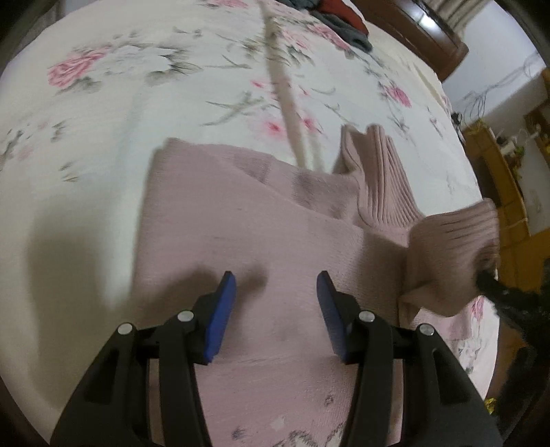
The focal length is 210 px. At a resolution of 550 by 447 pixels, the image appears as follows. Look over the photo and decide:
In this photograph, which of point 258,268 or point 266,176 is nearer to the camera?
point 258,268

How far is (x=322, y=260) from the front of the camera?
6.86 inches

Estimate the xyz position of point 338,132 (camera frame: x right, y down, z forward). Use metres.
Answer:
(0.084, -0.127, 0.255)

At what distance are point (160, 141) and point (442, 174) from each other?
0.523m

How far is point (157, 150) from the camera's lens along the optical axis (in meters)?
0.146

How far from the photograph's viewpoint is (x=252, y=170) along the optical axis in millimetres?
174

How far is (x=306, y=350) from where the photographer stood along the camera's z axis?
144mm

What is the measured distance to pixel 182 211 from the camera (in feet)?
0.457

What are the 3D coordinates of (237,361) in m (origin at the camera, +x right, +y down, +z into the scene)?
(-0.026, 0.092, 0.122)

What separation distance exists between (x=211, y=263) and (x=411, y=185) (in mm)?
316

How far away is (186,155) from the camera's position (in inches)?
5.94

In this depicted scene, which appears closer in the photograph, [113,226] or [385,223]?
[113,226]

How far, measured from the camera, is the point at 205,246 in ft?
0.455

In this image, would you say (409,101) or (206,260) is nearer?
(206,260)

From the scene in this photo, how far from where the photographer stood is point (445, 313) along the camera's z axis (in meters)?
0.126

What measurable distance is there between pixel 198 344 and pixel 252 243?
9.6 centimetres

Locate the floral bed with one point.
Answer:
[103, 103]

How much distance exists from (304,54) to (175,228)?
0.395m
